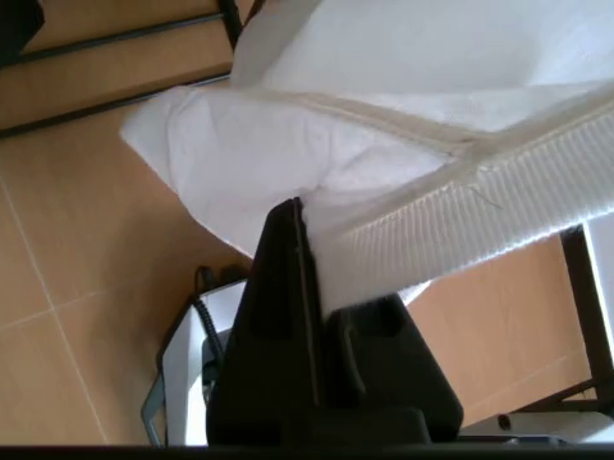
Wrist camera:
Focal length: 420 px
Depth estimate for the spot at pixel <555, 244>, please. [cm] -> 158.9 centimeters
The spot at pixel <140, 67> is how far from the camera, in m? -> 1.086 meters
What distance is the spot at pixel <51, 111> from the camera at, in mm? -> 1015 millimeters
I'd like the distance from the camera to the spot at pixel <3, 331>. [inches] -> 38.3 inches
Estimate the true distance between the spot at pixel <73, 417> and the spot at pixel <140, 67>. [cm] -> 92.2 centimeters
